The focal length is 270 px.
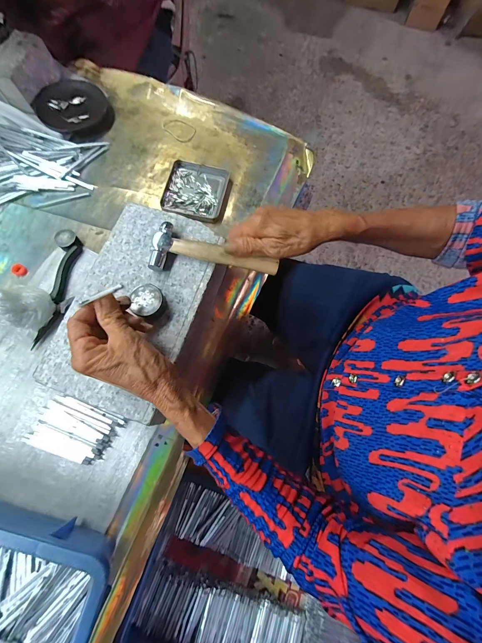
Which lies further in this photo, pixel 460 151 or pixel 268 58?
pixel 268 58

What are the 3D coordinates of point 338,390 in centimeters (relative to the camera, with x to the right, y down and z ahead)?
(12.1, 8.6, 34.1)

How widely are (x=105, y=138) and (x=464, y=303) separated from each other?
594 mm

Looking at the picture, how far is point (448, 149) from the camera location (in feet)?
3.801

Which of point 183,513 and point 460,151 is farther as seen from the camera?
point 460,151

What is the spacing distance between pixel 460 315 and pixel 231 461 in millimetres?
248

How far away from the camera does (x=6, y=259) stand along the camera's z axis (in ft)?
1.391

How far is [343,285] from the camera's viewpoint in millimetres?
468

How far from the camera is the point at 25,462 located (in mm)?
342

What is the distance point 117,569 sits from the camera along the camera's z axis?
321 millimetres

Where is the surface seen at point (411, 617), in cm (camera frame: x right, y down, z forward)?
(10.1, 17.5, 16.2)

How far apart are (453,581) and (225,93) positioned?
1.665 meters

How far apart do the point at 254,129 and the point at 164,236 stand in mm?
314

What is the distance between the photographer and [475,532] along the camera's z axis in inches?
6.15

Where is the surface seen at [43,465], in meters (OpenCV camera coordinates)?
(-0.246, 0.179, 0.342)

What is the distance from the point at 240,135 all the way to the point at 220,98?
107.3cm

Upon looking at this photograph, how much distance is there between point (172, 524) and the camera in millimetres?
508

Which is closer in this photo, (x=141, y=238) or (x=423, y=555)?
(x=423, y=555)

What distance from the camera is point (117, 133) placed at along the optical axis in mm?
494

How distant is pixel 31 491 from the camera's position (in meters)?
0.334

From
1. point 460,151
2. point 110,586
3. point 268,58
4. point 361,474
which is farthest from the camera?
point 268,58

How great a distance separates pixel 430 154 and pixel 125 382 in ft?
4.870

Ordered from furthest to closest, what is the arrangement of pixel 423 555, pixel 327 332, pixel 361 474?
pixel 327 332
pixel 361 474
pixel 423 555
